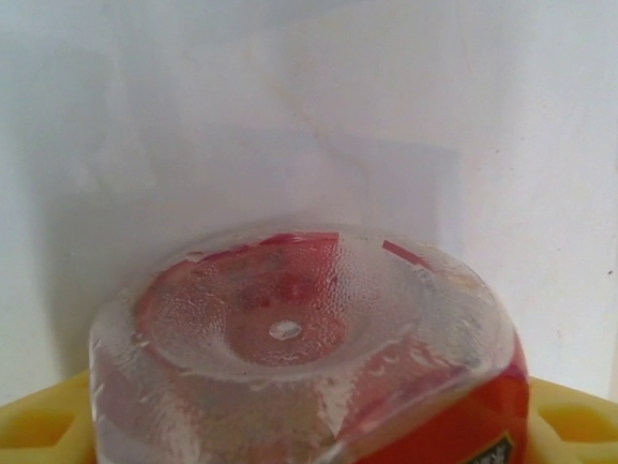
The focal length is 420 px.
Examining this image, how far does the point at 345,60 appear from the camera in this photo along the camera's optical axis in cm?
10.8

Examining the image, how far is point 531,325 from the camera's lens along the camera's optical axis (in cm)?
19.9

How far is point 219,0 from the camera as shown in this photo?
87 mm

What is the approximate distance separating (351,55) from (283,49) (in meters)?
0.02

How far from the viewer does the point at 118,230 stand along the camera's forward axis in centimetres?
8.8

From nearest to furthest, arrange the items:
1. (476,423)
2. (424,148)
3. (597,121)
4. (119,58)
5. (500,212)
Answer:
(476,423), (119,58), (424,148), (500,212), (597,121)

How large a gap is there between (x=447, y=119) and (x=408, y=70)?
0.91 inches

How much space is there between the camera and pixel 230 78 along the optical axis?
93 millimetres

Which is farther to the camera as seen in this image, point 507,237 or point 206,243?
point 507,237

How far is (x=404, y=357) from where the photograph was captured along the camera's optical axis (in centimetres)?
6.1

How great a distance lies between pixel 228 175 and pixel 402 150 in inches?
2.19

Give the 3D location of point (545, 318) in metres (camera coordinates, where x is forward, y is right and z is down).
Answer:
(0.205, 0.115, 0.042)

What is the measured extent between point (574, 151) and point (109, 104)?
0.18 m

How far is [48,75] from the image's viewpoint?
7.5 centimetres

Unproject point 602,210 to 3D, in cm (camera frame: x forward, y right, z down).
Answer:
(20.8, 14.5, -1.1)

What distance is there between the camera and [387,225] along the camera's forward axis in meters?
0.13

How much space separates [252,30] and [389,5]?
4.1cm

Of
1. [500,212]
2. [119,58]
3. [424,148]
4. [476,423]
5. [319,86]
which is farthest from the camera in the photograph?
[500,212]

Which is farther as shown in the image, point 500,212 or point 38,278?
point 500,212

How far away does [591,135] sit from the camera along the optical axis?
185 millimetres

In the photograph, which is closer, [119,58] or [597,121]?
[119,58]

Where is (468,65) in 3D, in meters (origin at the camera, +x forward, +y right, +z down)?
(0.133, 0.050, -0.053)

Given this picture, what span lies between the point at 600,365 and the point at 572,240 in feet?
0.37
